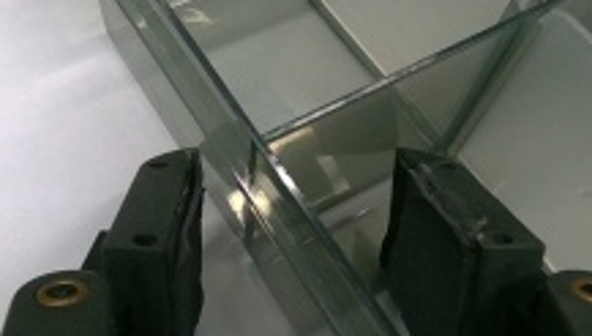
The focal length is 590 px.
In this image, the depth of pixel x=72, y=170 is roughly 4.6 in.
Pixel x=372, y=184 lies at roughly 4.6 in from the camera.
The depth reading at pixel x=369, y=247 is 4.5 in.
